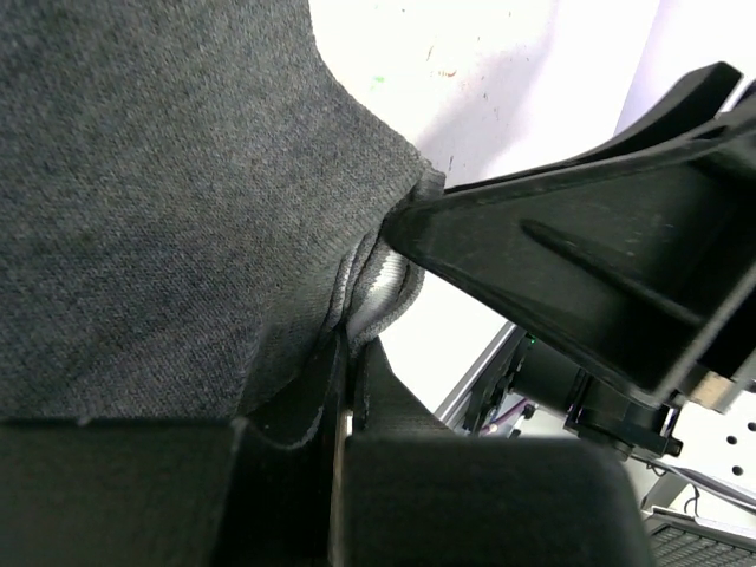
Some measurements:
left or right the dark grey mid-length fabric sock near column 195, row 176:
left
